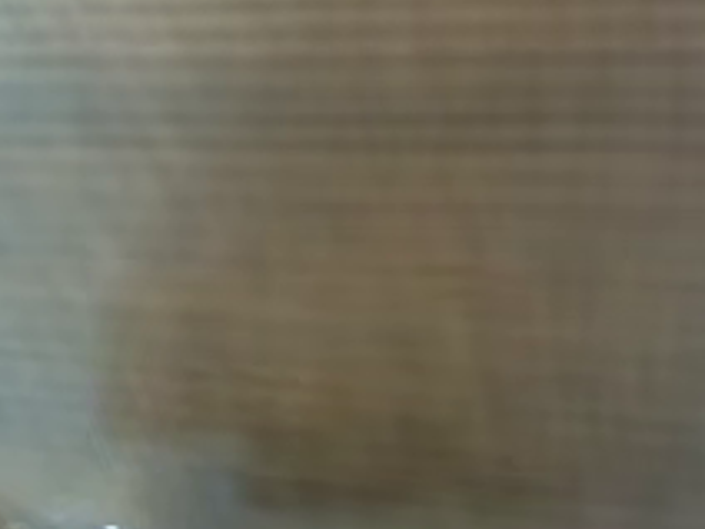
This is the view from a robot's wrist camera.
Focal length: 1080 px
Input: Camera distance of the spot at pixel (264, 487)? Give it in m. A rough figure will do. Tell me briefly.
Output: The spot at pixel (264, 487) lies at roughly 0.11 metres from the camera.
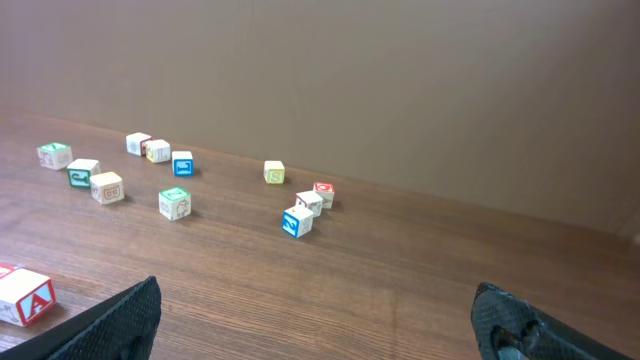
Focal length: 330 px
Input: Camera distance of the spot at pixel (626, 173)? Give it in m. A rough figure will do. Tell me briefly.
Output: The spot at pixel (626, 173) lies at roughly 0.57 metres from the camera.
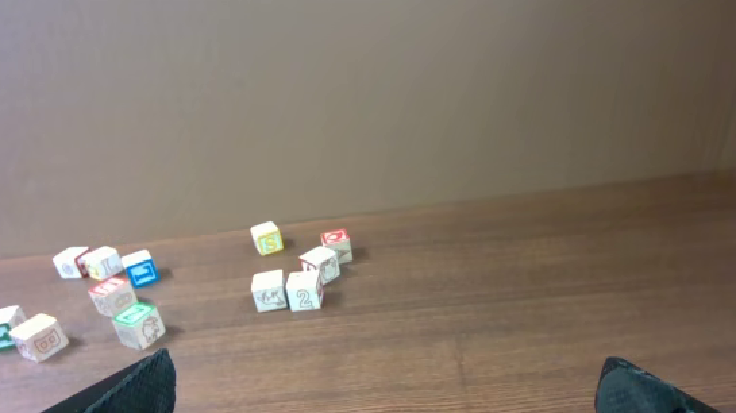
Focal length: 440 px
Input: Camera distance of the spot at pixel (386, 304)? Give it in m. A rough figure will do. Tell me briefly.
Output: The spot at pixel (386, 304) lies at roughly 0.44 metres from the camera.
